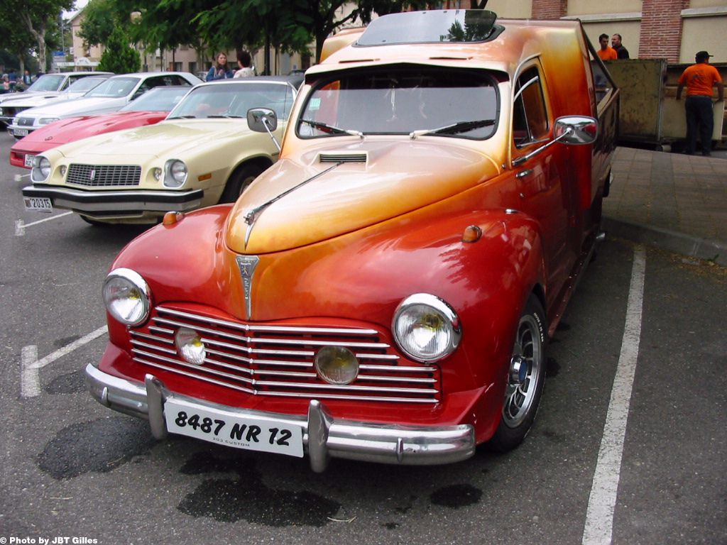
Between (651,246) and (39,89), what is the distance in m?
16.6

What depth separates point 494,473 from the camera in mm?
3357

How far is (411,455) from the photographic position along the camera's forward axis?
2.80 metres

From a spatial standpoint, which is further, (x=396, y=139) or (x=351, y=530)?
(x=396, y=139)

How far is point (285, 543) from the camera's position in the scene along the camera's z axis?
288 centimetres

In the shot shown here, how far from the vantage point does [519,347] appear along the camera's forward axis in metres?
3.44

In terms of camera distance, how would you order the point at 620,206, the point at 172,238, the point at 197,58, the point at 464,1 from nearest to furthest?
the point at 172,238, the point at 620,206, the point at 464,1, the point at 197,58

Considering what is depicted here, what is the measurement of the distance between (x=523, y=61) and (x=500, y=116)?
1.69 ft

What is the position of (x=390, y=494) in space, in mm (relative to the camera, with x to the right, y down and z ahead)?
(118, 960, 3215)

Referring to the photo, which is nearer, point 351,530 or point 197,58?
point 351,530

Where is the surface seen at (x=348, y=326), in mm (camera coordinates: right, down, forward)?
(-57, 212, 2910)

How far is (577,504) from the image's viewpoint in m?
3.11

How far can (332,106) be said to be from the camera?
4.53 metres

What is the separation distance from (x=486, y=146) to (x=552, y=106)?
1.01 meters

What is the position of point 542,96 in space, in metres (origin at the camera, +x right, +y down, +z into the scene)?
(1.11, -1.10, 4.64)

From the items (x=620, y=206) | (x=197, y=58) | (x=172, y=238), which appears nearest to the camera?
(x=172, y=238)

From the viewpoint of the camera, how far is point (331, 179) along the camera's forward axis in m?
3.65

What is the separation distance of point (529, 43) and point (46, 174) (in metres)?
5.06

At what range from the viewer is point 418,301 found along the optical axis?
2.83 m

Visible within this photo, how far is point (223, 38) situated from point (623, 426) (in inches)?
458

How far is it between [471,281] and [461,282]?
0.16ft

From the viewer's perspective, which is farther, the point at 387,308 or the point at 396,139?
the point at 396,139

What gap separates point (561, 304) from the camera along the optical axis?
4512mm
